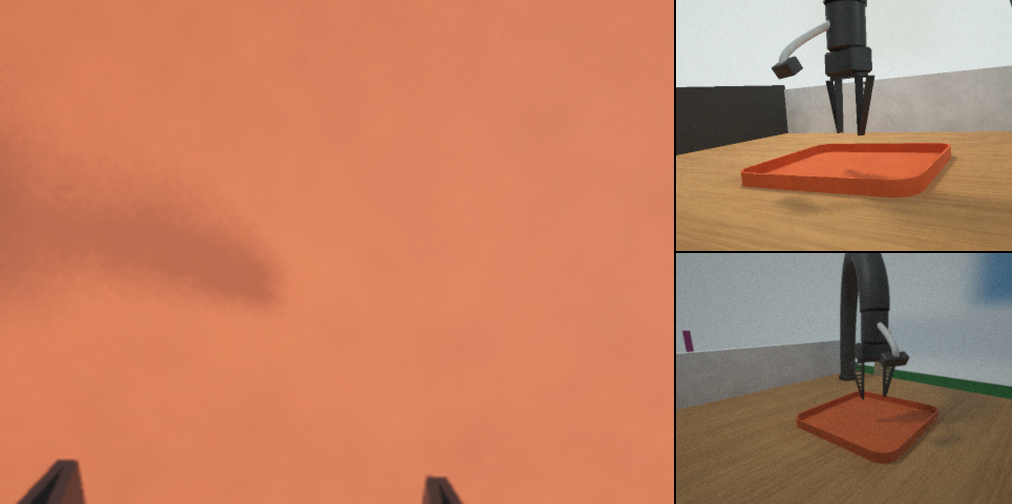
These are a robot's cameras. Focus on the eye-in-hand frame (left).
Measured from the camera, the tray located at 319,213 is 181 millimeters away.
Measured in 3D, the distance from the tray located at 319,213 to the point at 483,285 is 43 millimeters.
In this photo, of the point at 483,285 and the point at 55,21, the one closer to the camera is the point at 55,21.
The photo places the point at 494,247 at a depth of 185 millimeters.
